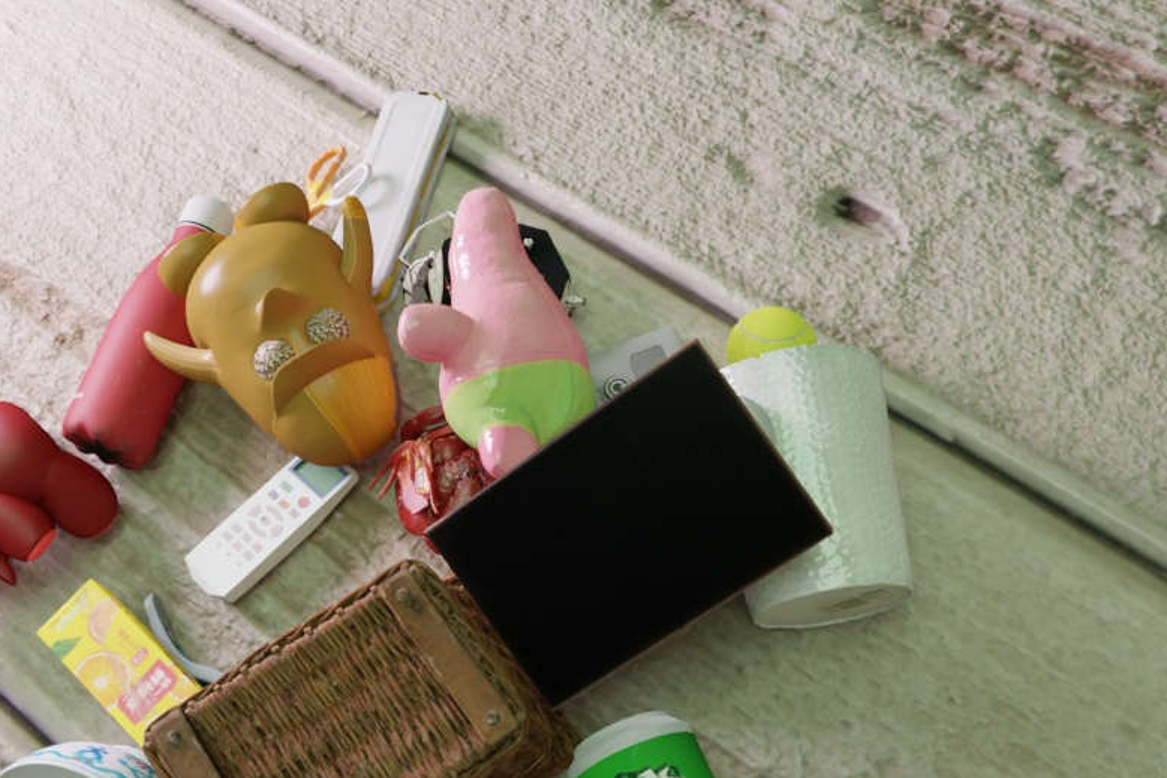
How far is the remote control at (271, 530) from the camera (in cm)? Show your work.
Edges: (207, 594), (350, 465)
Physical size parallel to the image plane ≈ 14.7 cm
Size in pixels = √((350 - 207)² + (594 - 465)²) = 193 px
Focal length ≈ 1370 px
Distance = focal length · physical size / size in pixels = 1370 · 14.7 / 193 = 104.3 cm
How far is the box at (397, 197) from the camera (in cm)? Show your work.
Edges: (443, 99), (376, 300)
Physical size parallel to the image plane ≈ 17.7 cm
Size in pixels = √((443 - 376)² + (300 - 99)²) = 212 px
Distance = focal length · physical size / size in pixels = 1370 · 17.7 / 212 = 114.4 cm
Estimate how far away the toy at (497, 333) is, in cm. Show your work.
Edges: (460, 199), (579, 421)
Physical size parallel to the image plane ≈ 17.6 cm
Size in pixels = √((579 - 460)² + (421 - 199)²) = 252 px
Distance = focal length · physical size / size in pixels = 1370 · 17.6 / 252 = 95.7 cm
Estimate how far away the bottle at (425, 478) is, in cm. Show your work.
Edges: (403, 423), (467, 502)
Physical size parallel to the image plane ≈ 7.4 cm
Size in pixels = √((467 - 403)² + (502 - 423)²) = 102 px
Distance = focal length · physical size / size in pixels = 1370 · 7.4 / 102 = 99.4 cm
